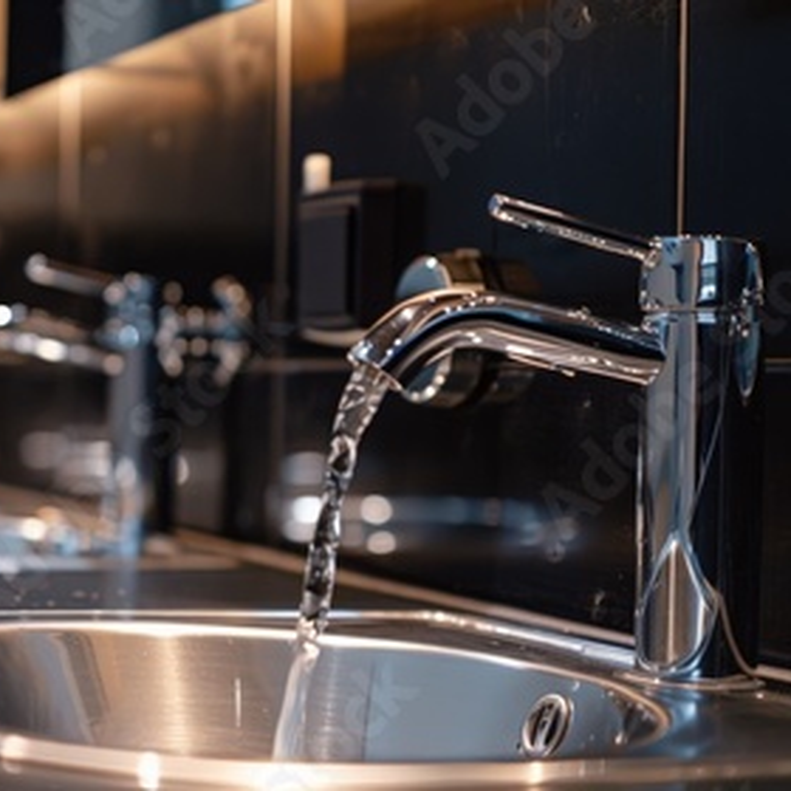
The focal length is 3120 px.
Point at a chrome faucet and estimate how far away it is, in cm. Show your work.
Location: (673, 416)
Edge pixels: (504, 196), (747, 676)
Span in the image = √((747 − 504)² + (676 − 196)²) = 538 px
Real span ≈ 20.1 cm
Depth = focal length × real span ÷ span in the image = 3120 × 20.1 ÷ 538 = 116.6 cm
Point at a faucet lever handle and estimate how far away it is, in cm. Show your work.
Location: (569, 227)
Edge pixels: (490, 204), (653, 247)
Span in the image = √((653 − 490)² + (247 − 204)²) = 169 px
Real span ≈ 6.4 cm
Depth = focal length × real span ÷ span in the image = 3120 × 6.4 ÷ 169 = 118.2 cm
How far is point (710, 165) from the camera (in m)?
1.247
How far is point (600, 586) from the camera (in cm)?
131.4
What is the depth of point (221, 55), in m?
1.726
